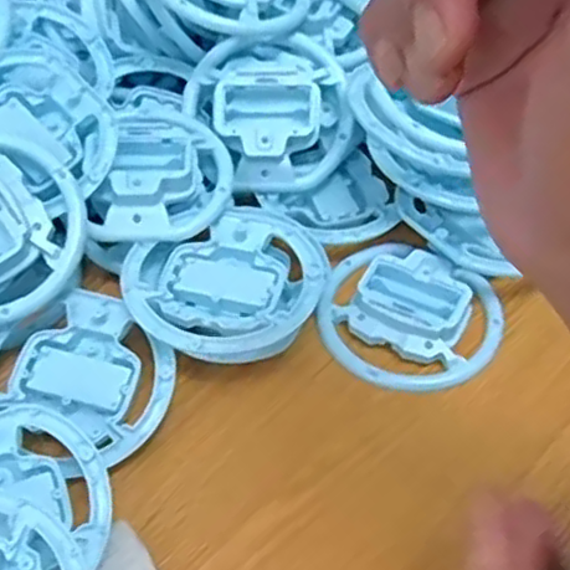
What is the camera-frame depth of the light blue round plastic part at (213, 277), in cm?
42.7
